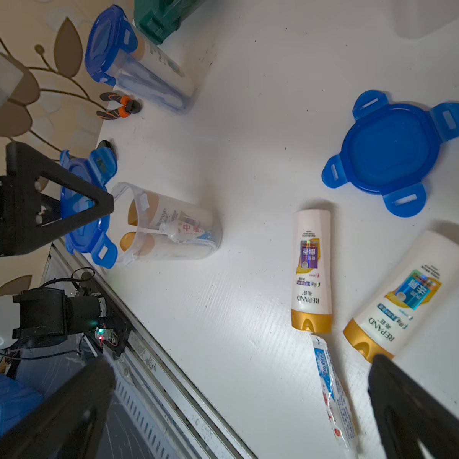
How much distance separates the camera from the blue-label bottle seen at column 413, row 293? 21.1 cm
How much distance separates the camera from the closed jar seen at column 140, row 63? 35.5 cm
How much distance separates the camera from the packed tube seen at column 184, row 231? 31.0 cm
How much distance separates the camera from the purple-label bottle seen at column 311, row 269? 26.3 cm
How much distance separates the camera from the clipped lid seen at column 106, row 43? 32.9 cm
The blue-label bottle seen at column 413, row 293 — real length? 11.6 cm
